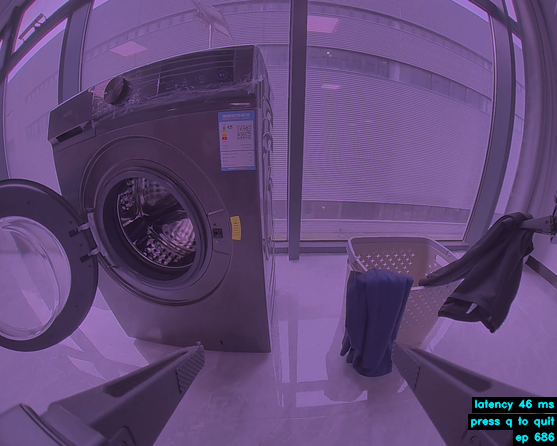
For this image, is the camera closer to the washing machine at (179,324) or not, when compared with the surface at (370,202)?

yes

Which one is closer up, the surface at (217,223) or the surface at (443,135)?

The surface at (217,223) is closer to the camera.

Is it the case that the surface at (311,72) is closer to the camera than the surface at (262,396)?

no

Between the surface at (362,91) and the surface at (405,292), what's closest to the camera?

Pretty sure it's the surface at (405,292).

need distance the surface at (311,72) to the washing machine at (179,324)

Somewhere around 130.4 centimetres.

